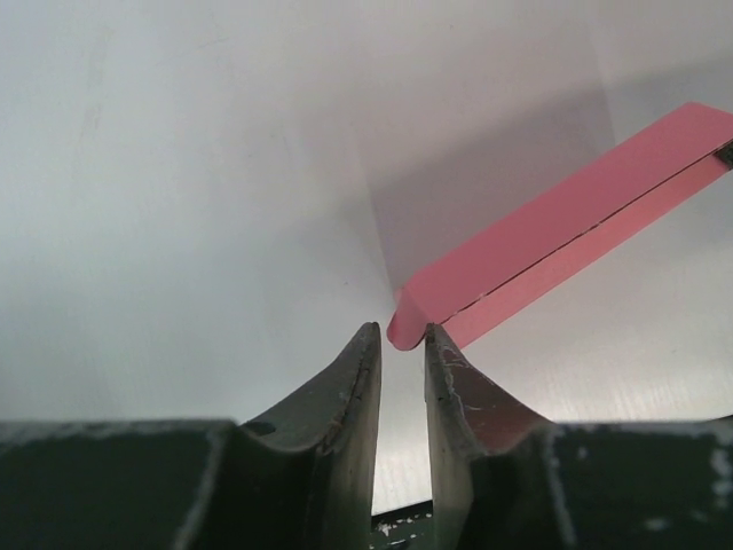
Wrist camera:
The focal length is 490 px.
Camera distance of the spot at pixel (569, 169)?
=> 24.6 centimeters.
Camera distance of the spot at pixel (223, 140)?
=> 25.7 centimeters.
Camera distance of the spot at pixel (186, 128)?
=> 25.8 centimeters.
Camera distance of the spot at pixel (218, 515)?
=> 3.3 centimeters.
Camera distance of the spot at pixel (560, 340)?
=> 24.3 centimeters.
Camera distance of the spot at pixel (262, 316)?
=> 25.2 centimeters.
